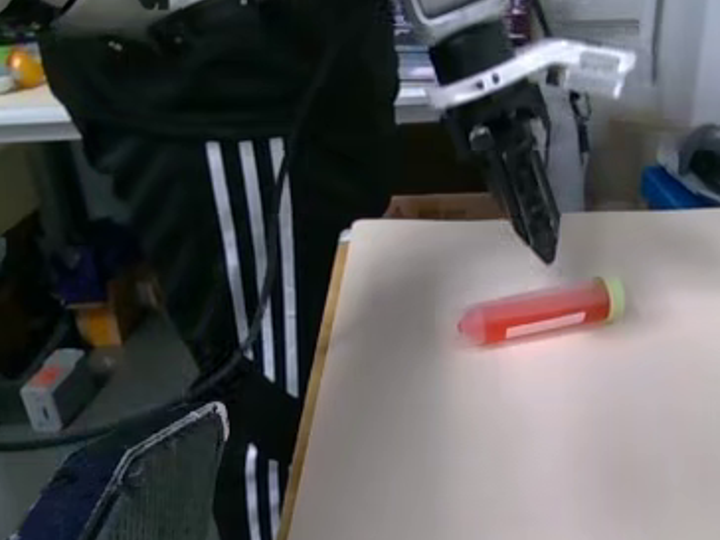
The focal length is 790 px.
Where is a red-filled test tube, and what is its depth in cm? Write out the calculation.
Pixel: (586, 303)
Edges: (459, 330), (624, 296)
Apparent size = sqrt((624 - 459)^2 + (330 - 296)^2) = 168 px
Real size: about 11.3 cm
Distance from the camera = focal length * real size / apparent size = 790 * 11.3 / 168 = 53.1 cm
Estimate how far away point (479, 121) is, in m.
0.468
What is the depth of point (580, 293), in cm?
52.0
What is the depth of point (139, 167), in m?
0.806
